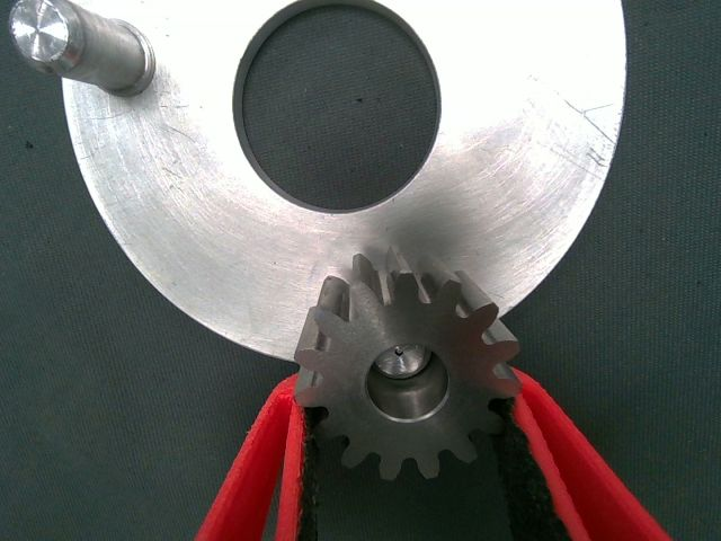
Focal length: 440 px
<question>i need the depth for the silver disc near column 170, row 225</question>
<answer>11.4 cm.</answer>
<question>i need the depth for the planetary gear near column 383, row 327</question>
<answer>7.5 cm.</answer>
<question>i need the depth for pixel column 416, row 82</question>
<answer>10.8 cm.</answer>
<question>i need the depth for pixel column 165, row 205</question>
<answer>11.3 cm.</answer>
